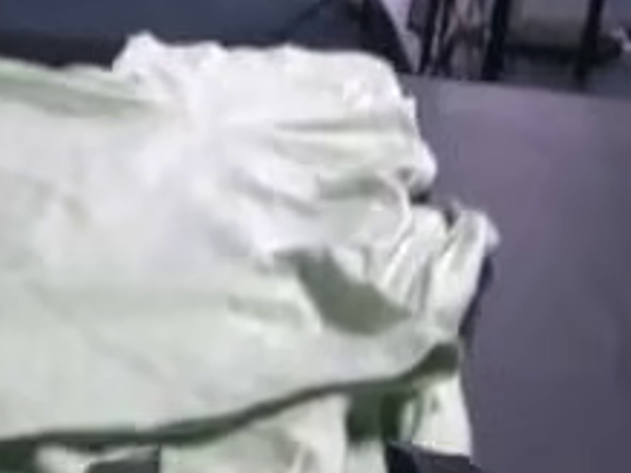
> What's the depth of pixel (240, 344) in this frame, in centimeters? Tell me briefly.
From where the picture was taken, pixel (240, 344) is about 29.9cm away.
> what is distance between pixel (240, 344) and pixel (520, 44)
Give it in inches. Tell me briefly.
In the real scene, pixel (240, 344) and pixel (520, 44) are separated by 135.1in, point to point.
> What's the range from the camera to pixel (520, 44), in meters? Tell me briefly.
Measured from the camera, pixel (520, 44) is 3.563m away.
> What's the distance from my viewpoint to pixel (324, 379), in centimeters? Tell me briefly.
The depth of pixel (324, 379) is 28.6cm.
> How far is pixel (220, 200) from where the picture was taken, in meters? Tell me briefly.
The range from the camera to pixel (220, 200) is 0.403m.
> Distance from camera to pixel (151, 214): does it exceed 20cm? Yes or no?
Yes.
